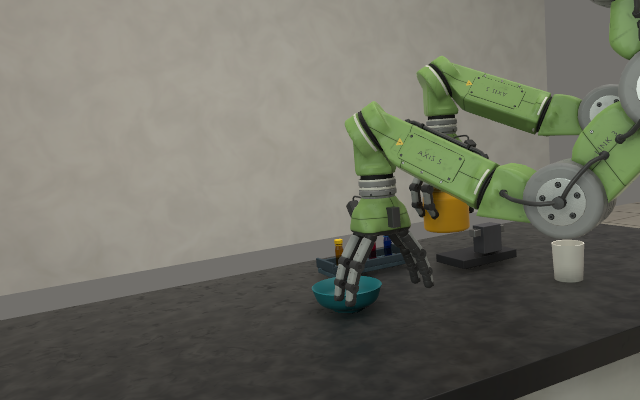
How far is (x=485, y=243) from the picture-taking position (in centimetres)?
143.6

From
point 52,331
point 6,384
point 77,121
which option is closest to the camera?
point 6,384

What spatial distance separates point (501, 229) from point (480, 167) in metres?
0.75

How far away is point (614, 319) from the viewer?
1031mm

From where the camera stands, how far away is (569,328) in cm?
100.6

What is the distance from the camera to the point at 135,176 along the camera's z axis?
17.198 ft

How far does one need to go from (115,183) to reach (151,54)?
4.035 ft

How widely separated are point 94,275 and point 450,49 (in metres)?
4.64

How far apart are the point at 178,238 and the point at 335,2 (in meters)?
2.95

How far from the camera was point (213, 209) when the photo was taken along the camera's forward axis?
18.354 feet

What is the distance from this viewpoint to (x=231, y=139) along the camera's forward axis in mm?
5626

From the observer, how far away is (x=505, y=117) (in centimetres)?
103.6

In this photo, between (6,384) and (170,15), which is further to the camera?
(170,15)

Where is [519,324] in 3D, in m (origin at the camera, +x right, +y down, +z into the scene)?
(0.367, 0.229, 1.045)

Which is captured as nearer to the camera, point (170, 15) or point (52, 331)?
point (52, 331)

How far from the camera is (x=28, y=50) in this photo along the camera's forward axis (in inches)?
188.28

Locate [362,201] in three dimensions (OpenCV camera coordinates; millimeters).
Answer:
(67, 2, 896)

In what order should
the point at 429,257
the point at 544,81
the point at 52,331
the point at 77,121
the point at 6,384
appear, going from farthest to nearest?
the point at 544,81 → the point at 77,121 → the point at 429,257 → the point at 52,331 → the point at 6,384

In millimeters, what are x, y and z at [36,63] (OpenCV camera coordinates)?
(-2402, -1157, 4816)

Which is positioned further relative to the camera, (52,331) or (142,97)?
(142,97)

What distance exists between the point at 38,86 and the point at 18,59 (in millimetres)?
258

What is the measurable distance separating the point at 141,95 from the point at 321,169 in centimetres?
197.7

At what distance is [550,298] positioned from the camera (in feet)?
3.86
